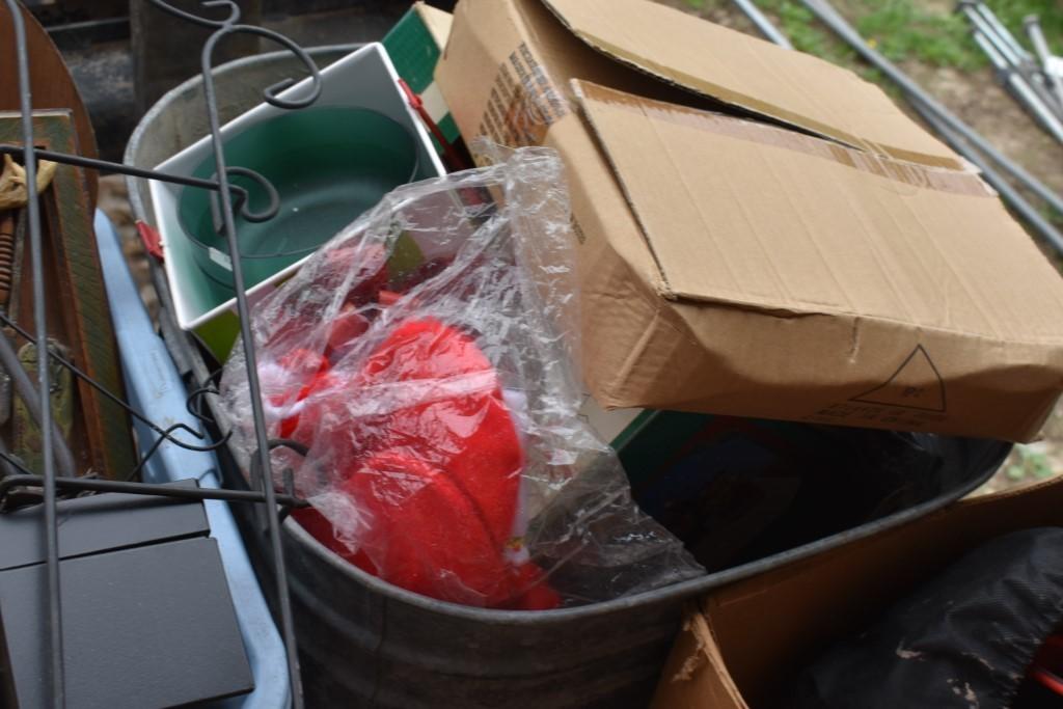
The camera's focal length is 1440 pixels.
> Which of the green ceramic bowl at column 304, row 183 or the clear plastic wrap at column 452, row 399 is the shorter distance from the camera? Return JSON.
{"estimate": "clear plastic wrap"}
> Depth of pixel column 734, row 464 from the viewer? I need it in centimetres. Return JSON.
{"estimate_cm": 114.6}
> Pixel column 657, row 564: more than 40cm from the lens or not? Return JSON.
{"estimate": true}
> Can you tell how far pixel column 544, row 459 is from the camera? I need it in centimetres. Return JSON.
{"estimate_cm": 95.3}
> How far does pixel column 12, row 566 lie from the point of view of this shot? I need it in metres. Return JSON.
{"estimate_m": 0.797}
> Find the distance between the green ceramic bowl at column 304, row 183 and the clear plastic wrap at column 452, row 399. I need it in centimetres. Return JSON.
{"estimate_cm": 38.2}
